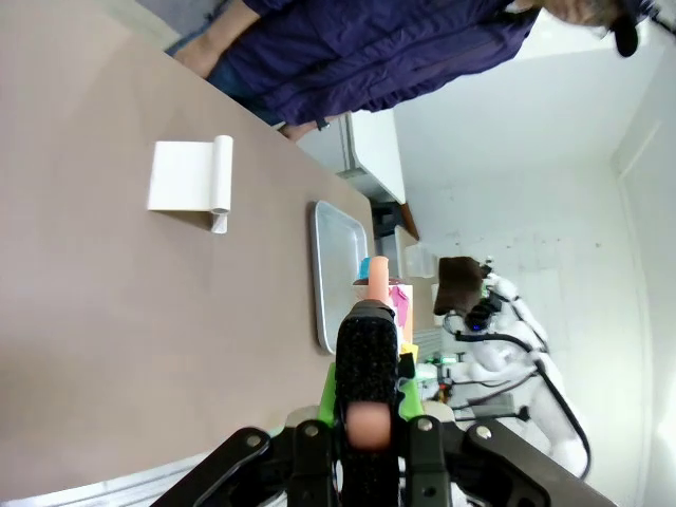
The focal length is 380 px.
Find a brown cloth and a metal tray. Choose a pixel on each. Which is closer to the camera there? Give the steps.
Brown cloth: at (461, 275), depth: about 89.6 cm
Metal tray: at (339, 237), depth: about 99.7 cm
Depths: 89.6 < 99.7
Closer to the camera: brown cloth
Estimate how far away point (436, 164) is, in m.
3.33
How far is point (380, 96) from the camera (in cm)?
89.0
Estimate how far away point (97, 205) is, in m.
0.39
